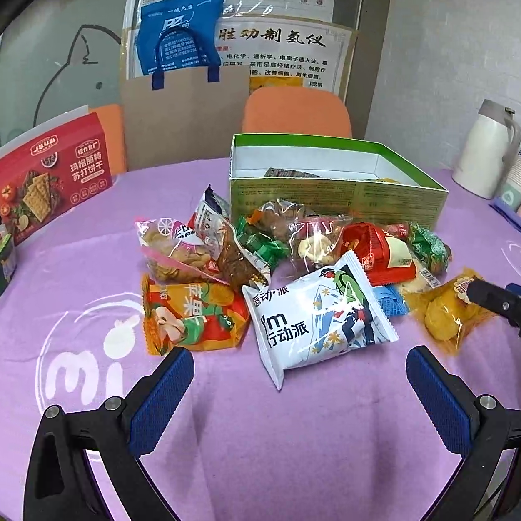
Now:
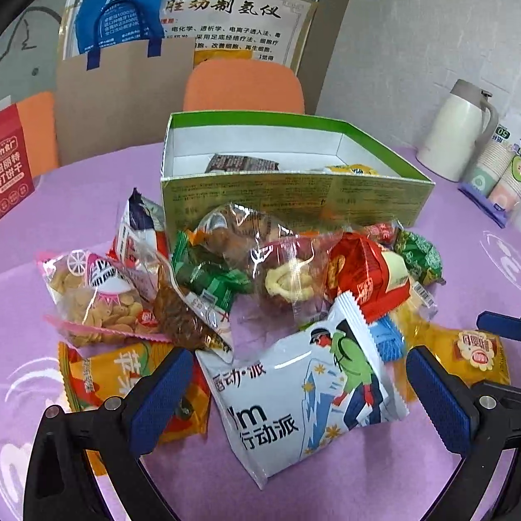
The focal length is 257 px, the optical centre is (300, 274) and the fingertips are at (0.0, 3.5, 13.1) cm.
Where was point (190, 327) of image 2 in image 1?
[241, 269]
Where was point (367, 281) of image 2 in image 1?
[369, 254]
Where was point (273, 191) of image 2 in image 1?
[310, 193]
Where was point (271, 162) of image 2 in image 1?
[314, 175]
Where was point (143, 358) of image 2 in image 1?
[205, 289]
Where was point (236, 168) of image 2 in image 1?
[285, 178]
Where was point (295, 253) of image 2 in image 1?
[319, 229]
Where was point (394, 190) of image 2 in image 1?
[410, 196]
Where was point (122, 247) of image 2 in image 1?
[200, 219]
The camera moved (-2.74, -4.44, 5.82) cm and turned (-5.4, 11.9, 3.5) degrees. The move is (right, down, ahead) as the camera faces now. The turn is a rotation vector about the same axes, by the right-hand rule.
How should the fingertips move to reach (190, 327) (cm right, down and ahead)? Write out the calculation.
Match in image 1: (241, 269)
Lens distortion: small
Without the rotation = (241, 269) rotated by (5.4, -11.9, -3.5) degrees = (180, 249)
Shift in y = 249 - 327 = -78 px
Pixels from centre = 249 - 274 = -25 px
Depth = (focal length * move down - pixels from centre * move ahead) / shift = (257 * (-4.44) - (-25) * 5.82) / (-78) = (-1141.08 - (-145.5)) / (-78) = -995.58 / (-78) = 12.8 cm
Right of the camera ~ -5.9 cm
Down from the camera ~ 2.8 cm
Offset = (right, down, depth) - fingertips = (-5.9, 2.8, 12.8) - (0.0, 3.5, 13.1) = (-5.9, -0.7, -0.3) cm
Between the fingers? no
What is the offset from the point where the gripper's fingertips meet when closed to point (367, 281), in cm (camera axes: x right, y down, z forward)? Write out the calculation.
Match in image 1: (369, 254)
Lens distortion: small
Without the rotation = (369, 254) rotated by (5.4, -11.9, -3.5) degrees = (312, 228)
Shift in x = 312 - 367 = -55 px
Pixels from centre = 312 - 300 = 12 px
Depth = (focal length * move right - pixels from centre * move ahead) / shift = (257 * (-2.74) - 12 * 5.82) / (-55) = (-704.18 - 69.84) / (-55) = -774.02 / (-55) = 14.1 cm
Right of the camera = (x - centre x) * depth / focal length = (367 - 300) * 14.1 / 257 = 3.7 cm
Down from the camera = (y - centre y) * depth / focal length = (281 - 274) * 14.1 / 257 = 0.4 cm
Offset = (right, down, depth) - fingertips = (3.7, 0.4, 14.1) - (0.0, 3.5, 13.1) = (3.7, -3.1, 1.0) cm
Between the fingers? no
